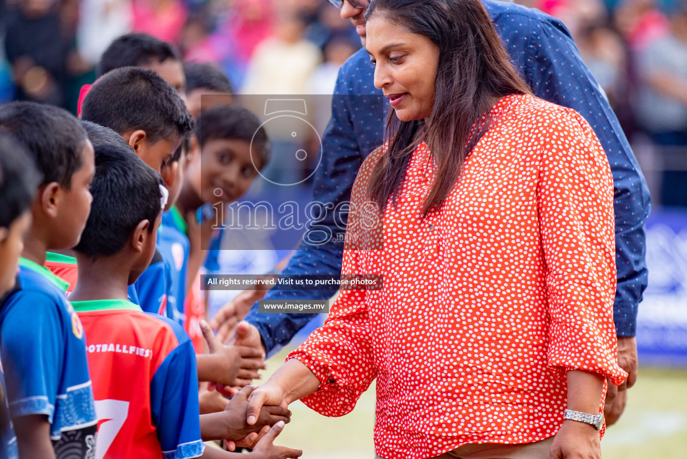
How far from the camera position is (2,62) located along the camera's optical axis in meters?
24.1

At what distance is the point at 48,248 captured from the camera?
5.13 m

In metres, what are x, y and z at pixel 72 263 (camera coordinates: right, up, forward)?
(-0.77, -0.10, 6.16)

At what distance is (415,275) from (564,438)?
665 mm

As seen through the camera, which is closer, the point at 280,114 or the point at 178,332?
the point at 178,332

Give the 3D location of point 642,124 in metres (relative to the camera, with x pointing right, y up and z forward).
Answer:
(3.16, 1.10, 23.01)

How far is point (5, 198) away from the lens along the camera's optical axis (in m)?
4.09

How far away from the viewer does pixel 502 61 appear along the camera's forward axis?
229 inches

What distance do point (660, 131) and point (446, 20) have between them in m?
17.5

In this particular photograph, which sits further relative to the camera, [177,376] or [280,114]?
[280,114]

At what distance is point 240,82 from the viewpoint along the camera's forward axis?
2446cm

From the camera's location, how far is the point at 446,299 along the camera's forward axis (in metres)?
5.44

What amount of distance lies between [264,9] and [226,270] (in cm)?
834

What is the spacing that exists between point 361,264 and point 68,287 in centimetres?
82

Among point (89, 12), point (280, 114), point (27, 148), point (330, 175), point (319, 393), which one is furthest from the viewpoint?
point (89, 12)

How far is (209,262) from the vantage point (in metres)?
8.93

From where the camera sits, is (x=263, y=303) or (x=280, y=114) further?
(x=280, y=114)

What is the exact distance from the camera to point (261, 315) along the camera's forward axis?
7.16 meters

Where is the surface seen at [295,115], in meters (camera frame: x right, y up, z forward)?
(-0.19, 0.45, 8.53)

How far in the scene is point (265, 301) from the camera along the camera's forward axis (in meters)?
7.20

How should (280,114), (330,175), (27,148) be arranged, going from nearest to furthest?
(27,148) → (330,175) → (280,114)

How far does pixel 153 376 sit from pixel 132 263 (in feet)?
1.27

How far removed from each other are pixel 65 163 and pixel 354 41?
18014 millimetres
